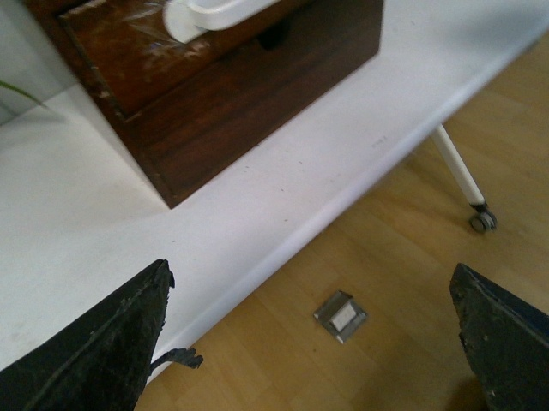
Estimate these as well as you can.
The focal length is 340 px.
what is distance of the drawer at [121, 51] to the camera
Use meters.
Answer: Maybe 0.244 meters.
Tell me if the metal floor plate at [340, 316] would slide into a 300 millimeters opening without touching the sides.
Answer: yes
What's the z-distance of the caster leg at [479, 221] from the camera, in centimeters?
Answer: It's about 114.5 centimeters away.
